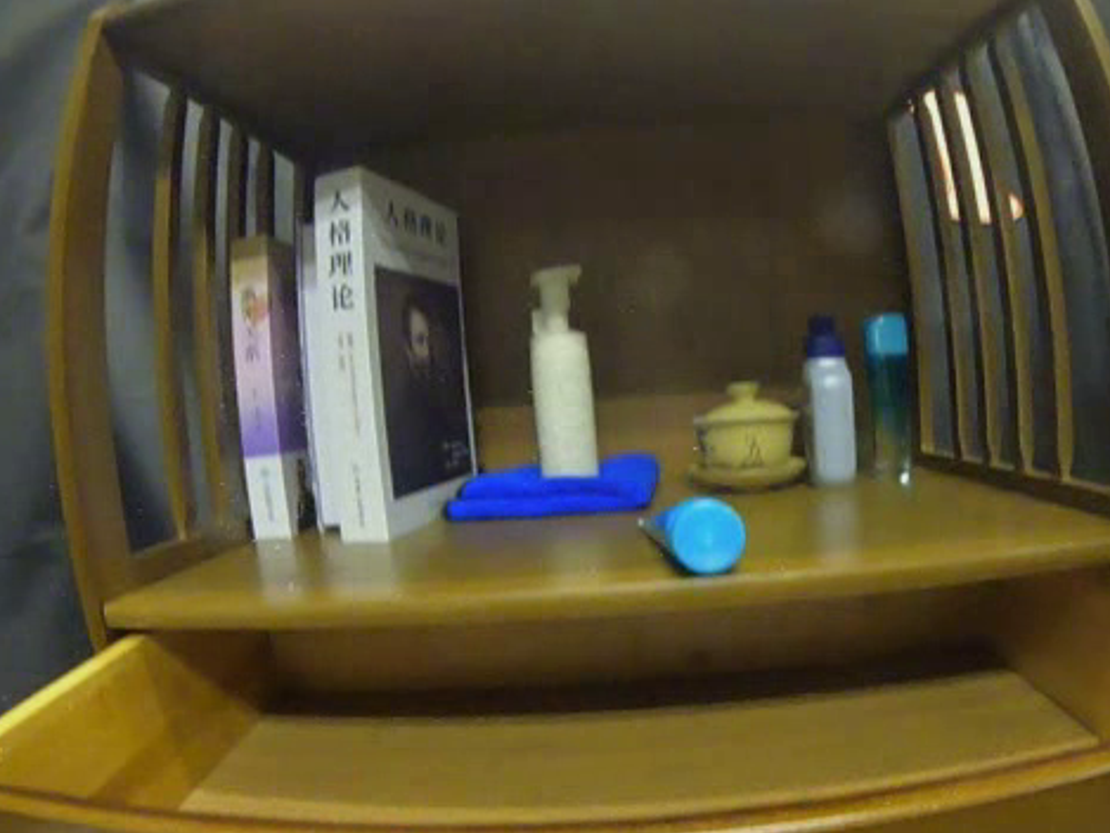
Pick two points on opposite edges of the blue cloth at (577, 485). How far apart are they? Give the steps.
Physical size ≈ 13.6 cm
Edge pixels: (461, 491), (660, 481)
Size in the image = sqrt((660 - 461)^2 + (491 - 481)^2) = 199 px
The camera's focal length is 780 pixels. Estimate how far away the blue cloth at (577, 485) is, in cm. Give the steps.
Depth = focal length * physical size / size in the image = 780 * 13.6 / 199 = 53.3 cm
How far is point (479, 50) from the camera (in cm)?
42.2
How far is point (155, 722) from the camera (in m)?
0.336
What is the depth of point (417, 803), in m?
0.350
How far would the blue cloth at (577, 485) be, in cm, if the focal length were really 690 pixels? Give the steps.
Depth = focal length * physical size / size in the image = 690 * 13.6 / 199 = 47.2 cm
